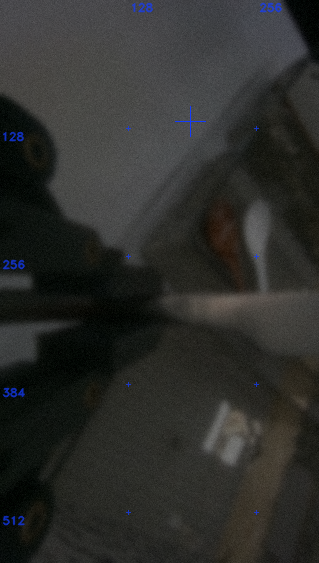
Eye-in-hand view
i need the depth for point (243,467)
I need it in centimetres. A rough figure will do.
Approximately 31 centimeters.
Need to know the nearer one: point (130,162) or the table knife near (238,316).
The table knife near (238,316).
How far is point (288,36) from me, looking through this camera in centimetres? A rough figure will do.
Approximately 43 centimeters.
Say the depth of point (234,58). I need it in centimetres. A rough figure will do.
Approximately 36 centimeters.
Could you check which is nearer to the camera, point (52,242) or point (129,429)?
Point (52,242).
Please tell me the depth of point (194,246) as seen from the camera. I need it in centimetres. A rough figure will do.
Approximately 20 centimeters.
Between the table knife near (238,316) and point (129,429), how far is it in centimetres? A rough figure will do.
Approximately 20 centimeters.
